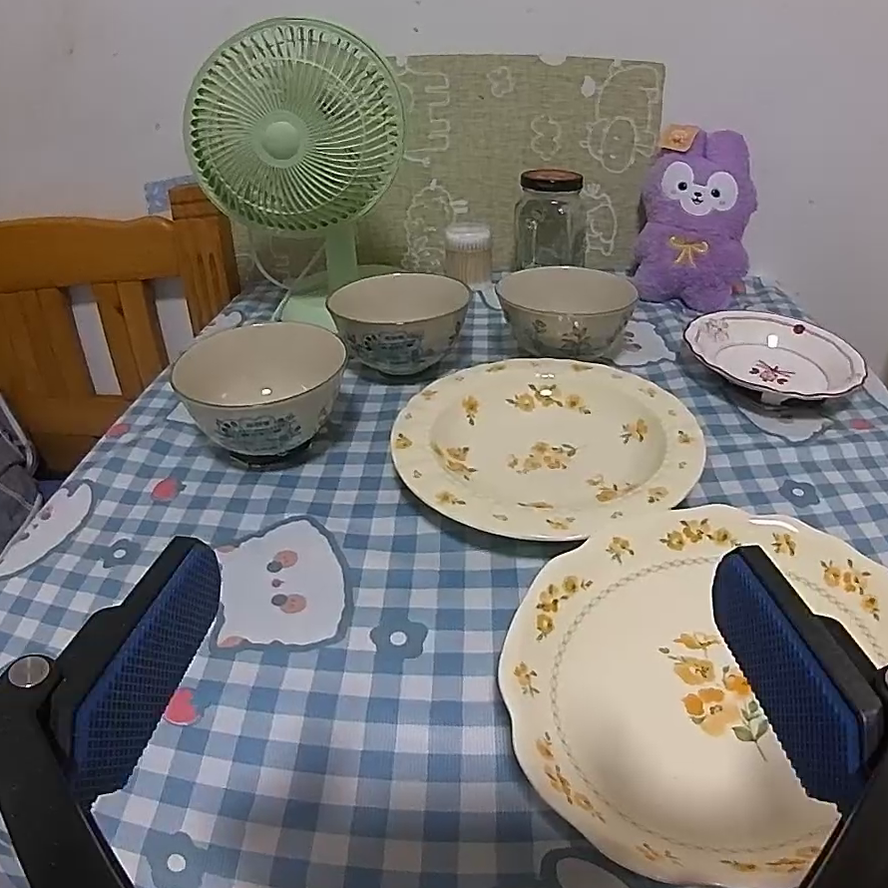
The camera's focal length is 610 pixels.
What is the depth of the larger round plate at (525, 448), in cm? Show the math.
Actual span ≈ 20.1 cm
Edge pixels: (392, 440), (704, 459)
Span in the image = √((704 − 392)² + (459 − 440)²) = 313 px
Depth = focal length × actual span ÷ span in the image = 610 × 20.1 ÷ 313 = 39.2 cm
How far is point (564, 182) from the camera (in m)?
0.648
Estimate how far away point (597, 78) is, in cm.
67.5
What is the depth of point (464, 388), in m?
0.460
